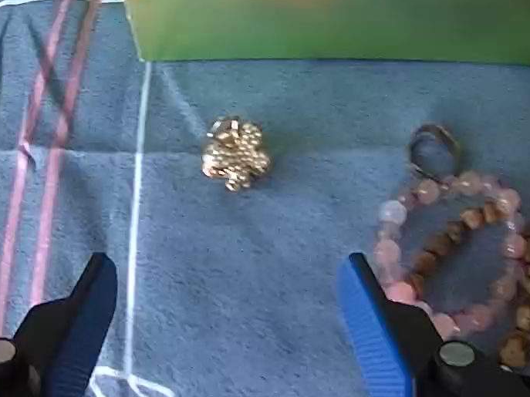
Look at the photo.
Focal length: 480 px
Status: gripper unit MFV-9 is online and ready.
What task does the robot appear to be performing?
Picking up small jewellery
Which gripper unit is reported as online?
MFV-9
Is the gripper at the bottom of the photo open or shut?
The gripper is open.
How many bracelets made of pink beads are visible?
There is one bracelet made of pink beads.
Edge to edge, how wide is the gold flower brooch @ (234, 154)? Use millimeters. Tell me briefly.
Approximately 23 mm.
